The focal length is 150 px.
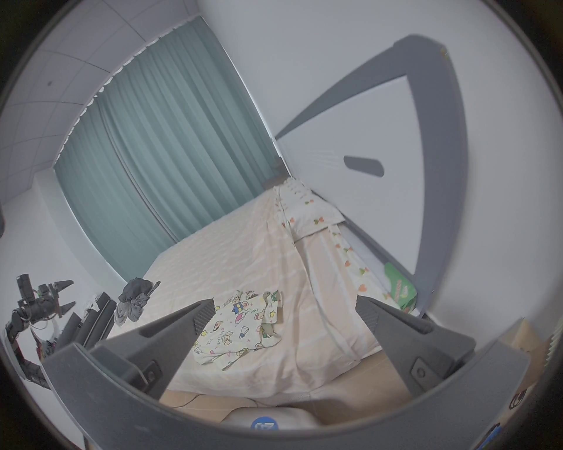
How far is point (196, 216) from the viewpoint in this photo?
1.812 meters

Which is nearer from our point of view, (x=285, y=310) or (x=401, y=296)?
(x=401, y=296)

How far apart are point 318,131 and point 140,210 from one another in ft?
7.479

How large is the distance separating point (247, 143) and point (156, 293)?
1725mm

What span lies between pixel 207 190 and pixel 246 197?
48.9cm

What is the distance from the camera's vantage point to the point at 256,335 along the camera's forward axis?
0.339m

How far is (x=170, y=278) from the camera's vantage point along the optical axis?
94.9 centimetres

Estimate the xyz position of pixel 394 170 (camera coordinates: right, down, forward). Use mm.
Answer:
(198, -95, 219)

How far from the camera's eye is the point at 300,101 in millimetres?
438

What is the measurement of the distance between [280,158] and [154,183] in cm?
156.3

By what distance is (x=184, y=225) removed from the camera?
1.818m

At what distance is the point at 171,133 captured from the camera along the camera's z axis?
1.336 m

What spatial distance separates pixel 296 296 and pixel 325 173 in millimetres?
473

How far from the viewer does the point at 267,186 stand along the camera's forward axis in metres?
1.687

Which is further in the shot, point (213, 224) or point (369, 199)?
point (213, 224)

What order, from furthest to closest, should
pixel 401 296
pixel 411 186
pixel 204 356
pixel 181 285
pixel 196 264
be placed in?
pixel 196 264 > pixel 181 285 > pixel 204 356 > pixel 401 296 > pixel 411 186

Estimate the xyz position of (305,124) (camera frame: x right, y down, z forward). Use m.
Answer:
(0.094, -0.389, 0.516)

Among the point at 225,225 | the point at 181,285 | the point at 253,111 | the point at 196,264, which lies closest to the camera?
the point at 181,285

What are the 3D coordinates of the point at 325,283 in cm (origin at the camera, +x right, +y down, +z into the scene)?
(13.5, 17.9, 43.7)

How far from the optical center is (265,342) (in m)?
0.327

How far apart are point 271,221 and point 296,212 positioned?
0.121m

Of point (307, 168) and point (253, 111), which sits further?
point (253, 111)

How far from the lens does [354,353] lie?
270 mm
